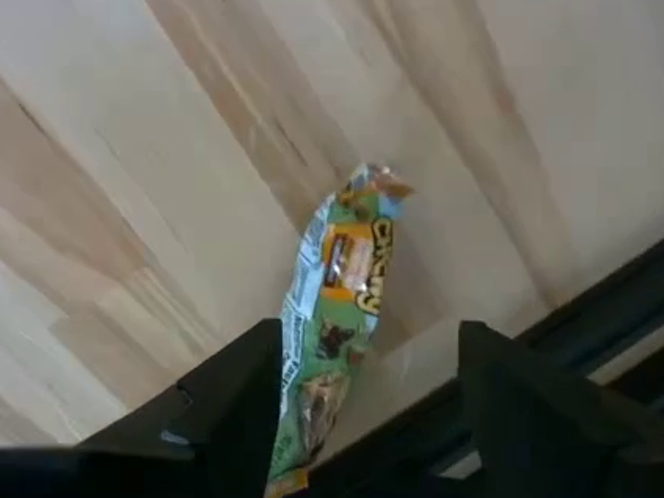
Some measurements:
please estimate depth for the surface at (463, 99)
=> The depth is 7.0 in.
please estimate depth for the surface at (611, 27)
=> The depth is 7.2 in.
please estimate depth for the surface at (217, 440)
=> The depth is 2.4 in.
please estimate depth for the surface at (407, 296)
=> The depth is 7.7 in.
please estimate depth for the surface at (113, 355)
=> The depth is 6.8 in.
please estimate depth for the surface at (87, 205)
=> The depth is 6.1 in.
